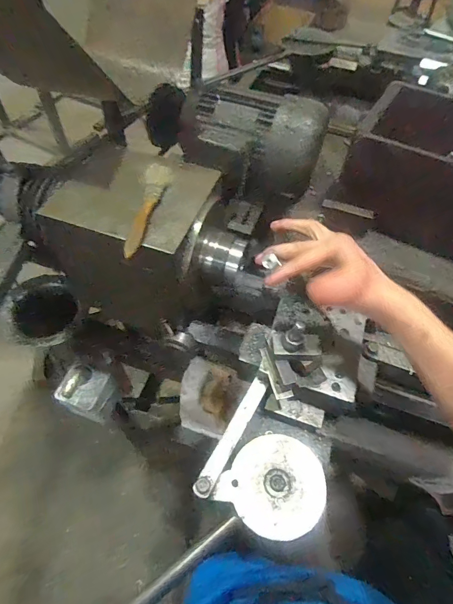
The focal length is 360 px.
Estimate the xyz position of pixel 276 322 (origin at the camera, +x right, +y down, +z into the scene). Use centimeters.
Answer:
(6.5, 2.7, 46.5)

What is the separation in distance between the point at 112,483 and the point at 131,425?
0.853 feet

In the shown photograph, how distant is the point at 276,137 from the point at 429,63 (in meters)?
0.935

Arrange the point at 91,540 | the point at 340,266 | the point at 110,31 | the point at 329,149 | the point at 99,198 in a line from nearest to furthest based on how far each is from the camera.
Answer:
1. the point at 340,266
2. the point at 99,198
3. the point at 110,31
4. the point at 329,149
5. the point at 91,540

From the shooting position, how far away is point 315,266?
0.348 meters

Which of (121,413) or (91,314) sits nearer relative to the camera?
(91,314)

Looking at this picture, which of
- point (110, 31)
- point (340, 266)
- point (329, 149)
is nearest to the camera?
point (340, 266)

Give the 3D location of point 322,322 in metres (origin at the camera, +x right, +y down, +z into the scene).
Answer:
(0.125, 0.026, 0.465)

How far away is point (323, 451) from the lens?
0.435 meters

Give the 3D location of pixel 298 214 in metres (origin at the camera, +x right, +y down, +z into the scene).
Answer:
(0.150, -0.180, 0.735)

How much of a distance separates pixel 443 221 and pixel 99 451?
128.6 cm

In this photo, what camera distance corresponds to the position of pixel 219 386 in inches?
25.48

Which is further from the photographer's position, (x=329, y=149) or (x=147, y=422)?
(x=147, y=422)

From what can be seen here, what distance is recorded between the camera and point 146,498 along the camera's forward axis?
4.326 ft

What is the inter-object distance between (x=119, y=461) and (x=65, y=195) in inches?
45.96

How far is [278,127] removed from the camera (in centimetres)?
63.9

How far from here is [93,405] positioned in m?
0.667

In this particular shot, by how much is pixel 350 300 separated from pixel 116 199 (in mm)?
309

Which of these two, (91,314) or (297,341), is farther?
(91,314)

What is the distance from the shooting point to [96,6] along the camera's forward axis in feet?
2.041

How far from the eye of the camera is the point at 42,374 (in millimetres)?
1388

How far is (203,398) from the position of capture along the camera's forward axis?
0.680m

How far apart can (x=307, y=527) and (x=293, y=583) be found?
15.5cm
